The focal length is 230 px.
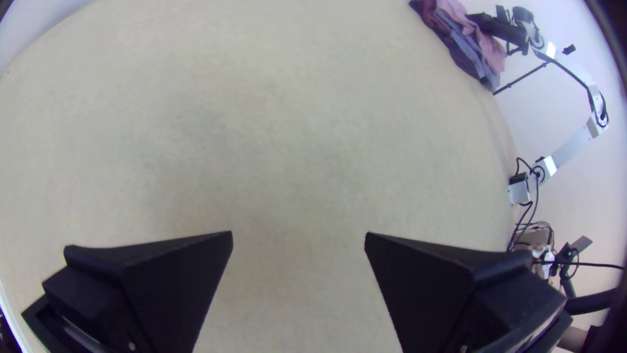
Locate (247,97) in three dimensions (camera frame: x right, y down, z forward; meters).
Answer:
(-0.048, -0.080, 0.201)

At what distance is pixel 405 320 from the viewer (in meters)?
0.066

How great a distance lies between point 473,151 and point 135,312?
0.491 m

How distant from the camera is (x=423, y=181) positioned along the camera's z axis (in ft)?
0.838

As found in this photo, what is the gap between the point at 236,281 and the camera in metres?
0.160

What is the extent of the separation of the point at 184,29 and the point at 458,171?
0.433 m

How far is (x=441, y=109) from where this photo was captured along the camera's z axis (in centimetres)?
31.9

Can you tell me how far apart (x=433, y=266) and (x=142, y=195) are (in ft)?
0.628

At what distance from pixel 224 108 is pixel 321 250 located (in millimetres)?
154

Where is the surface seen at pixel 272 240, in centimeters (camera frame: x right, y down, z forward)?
(-2.0, 4.8, 17.8)

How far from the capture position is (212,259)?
87mm

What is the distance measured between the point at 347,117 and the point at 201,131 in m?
0.150

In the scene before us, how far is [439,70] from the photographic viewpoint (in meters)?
0.367

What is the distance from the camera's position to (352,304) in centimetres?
18.7

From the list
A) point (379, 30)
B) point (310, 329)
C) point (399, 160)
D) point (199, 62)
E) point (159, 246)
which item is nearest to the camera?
point (159, 246)

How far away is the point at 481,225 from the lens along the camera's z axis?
294 mm

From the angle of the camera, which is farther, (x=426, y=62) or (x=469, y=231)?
(x=426, y=62)

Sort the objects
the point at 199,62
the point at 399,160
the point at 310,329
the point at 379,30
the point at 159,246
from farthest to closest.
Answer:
the point at 379,30
the point at 399,160
the point at 199,62
the point at 310,329
the point at 159,246

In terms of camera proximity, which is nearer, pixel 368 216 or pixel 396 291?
pixel 396 291

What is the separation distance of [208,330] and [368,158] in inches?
8.84

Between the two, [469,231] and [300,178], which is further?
[469,231]

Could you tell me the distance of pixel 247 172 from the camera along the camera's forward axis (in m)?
0.184

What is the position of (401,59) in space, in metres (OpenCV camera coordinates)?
(0.176, -0.208, 0.315)
